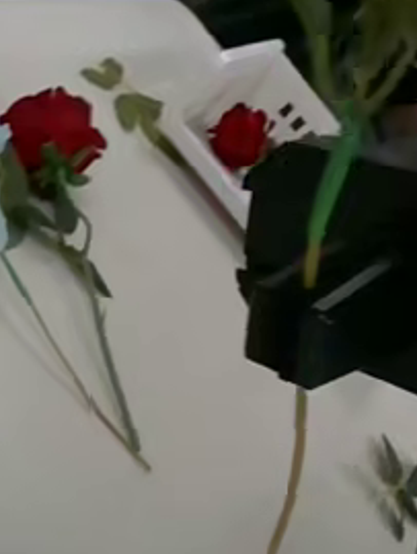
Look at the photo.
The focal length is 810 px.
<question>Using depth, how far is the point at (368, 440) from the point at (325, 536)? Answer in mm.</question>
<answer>195 mm</answer>
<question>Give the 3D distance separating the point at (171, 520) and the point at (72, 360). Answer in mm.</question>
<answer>139 mm</answer>
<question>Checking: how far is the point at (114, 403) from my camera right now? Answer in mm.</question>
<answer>608 mm</answer>
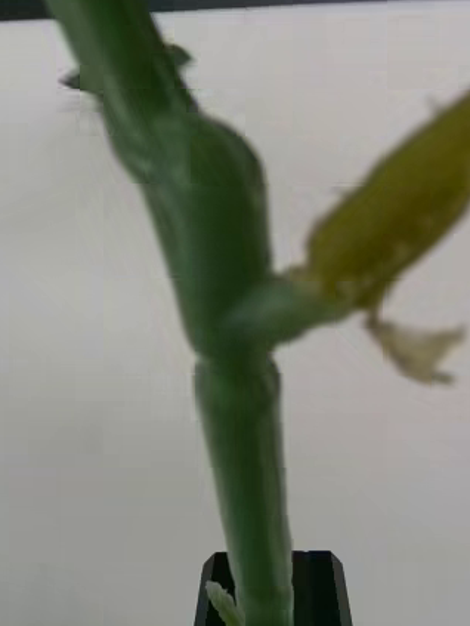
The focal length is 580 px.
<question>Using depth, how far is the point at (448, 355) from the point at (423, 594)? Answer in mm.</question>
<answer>134 mm</answer>
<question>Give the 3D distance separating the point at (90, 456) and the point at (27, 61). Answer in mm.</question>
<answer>425 mm</answer>
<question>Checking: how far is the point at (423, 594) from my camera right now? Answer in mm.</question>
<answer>323 mm</answer>
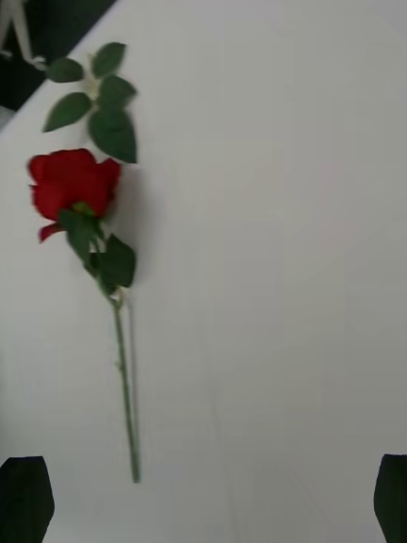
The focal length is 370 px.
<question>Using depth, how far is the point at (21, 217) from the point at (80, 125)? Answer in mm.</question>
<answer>165 mm</answer>
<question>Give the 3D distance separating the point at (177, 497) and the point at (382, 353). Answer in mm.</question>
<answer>216 mm</answer>
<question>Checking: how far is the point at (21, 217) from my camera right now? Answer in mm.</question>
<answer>496 mm</answer>
